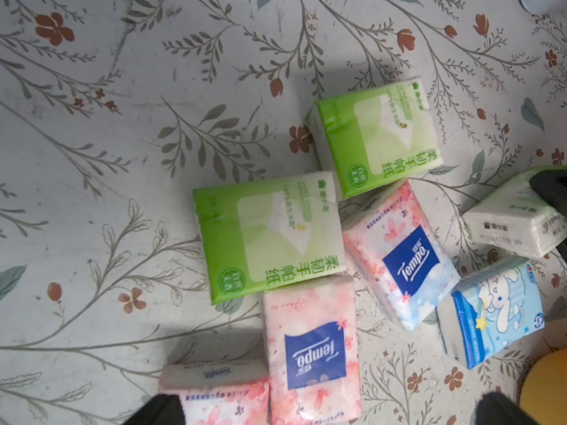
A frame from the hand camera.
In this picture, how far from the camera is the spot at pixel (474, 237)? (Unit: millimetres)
219 millimetres.
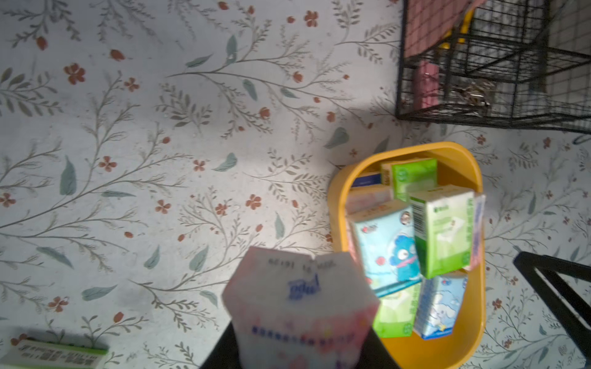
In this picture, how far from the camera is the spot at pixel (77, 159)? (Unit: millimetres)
196 millimetres.
